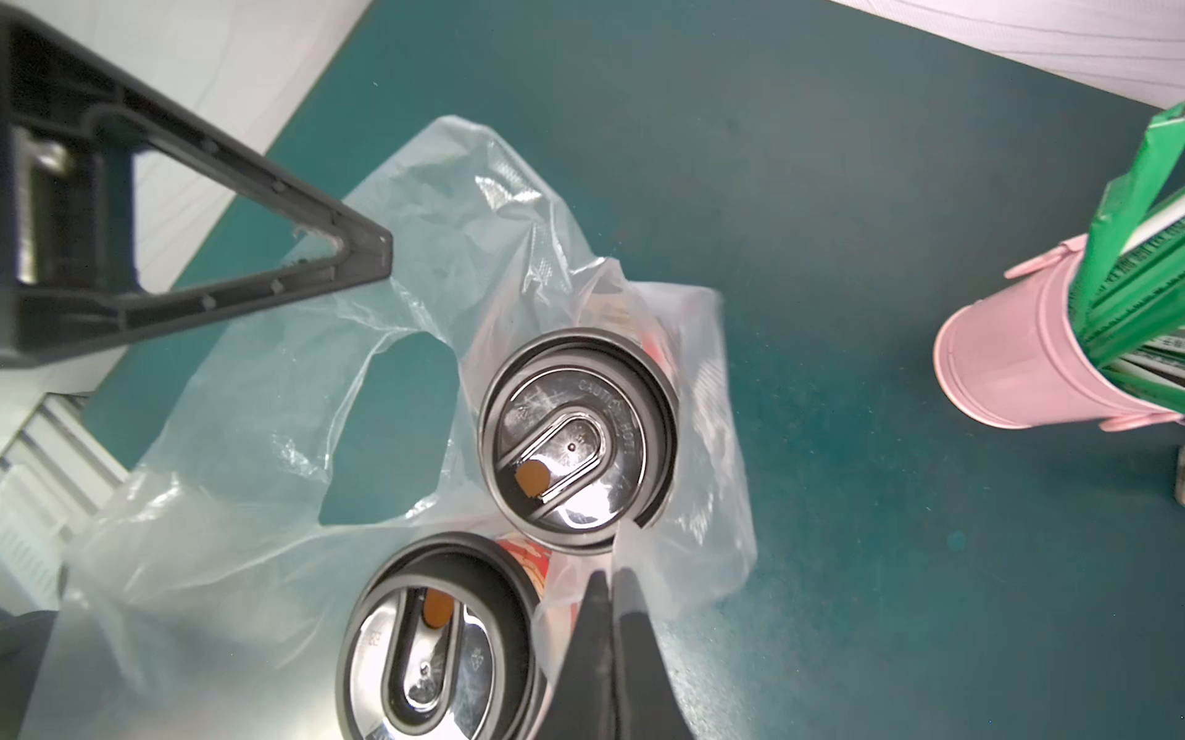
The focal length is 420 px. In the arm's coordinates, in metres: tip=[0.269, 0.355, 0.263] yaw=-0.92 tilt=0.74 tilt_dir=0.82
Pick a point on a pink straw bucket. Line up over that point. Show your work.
Pink straw bucket: at (1018, 376)
Going straight down, the gripper lands at: (650, 518)
Error right in the picture ~ 0.238 m
Error up in the picture ~ 0.089 m
Picture right, in the arm's axes = (cos(yaw), sin(yaw)) = (cos(-0.92), sin(-0.92)) = (0.606, -0.796)
Picture up, in the arm's axes = (-sin(yaw), cos(yaw)) = (0.796, 0.606)
Move = error right * picture right + error up * picture up = 0.238 * (0.606, -0.796) + 0.089 * (0.796, 0.606) = (0.215, -0.136) m
Target = tip + move = (0.269, 0.355) + (0.215, -0.136) = (0.484, 0.219) m
Length of the move = sqrt(0.215**2 + (-0.136)**2) = 0.254 m
Lined up before moving (within 0.02 m)? 0.254 >= 0.02, so no
